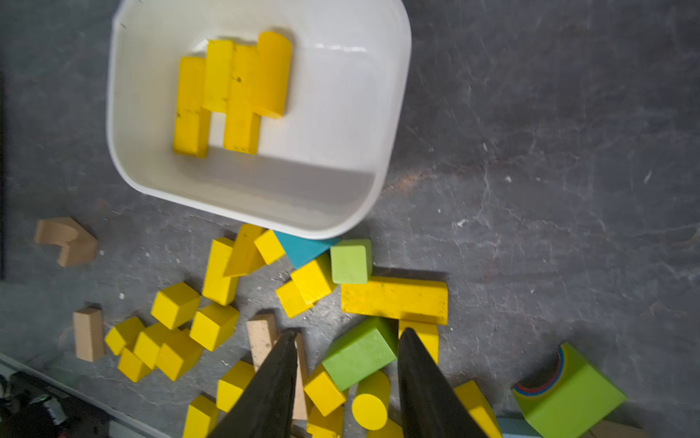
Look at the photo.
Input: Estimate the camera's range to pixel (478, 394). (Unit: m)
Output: Roughly 0.196 metres from the viewpoint.
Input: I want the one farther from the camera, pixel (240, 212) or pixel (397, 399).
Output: Pixel (397, 399).
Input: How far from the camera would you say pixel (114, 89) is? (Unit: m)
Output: 0.211 metres, roughly.
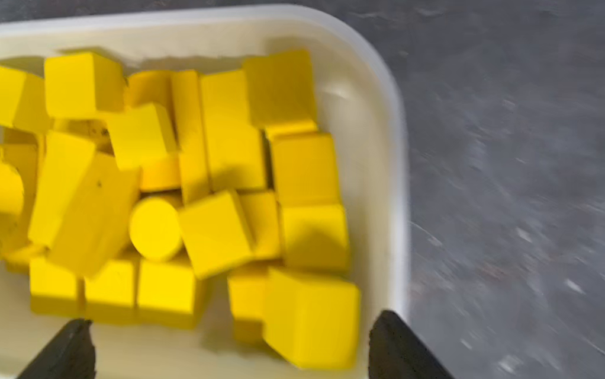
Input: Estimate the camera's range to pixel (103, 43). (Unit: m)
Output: Roughly 0.192 metres from the viewpoint.
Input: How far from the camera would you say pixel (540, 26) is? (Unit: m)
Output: 0.226 metres, roughly.
